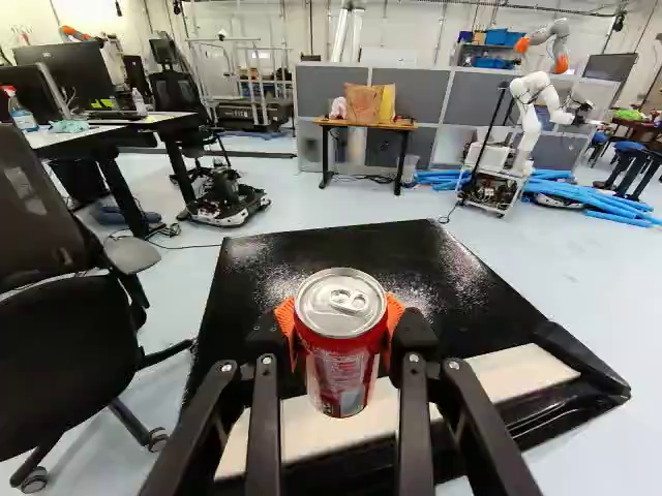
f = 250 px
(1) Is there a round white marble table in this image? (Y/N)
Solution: N
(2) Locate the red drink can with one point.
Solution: x=337, y=357
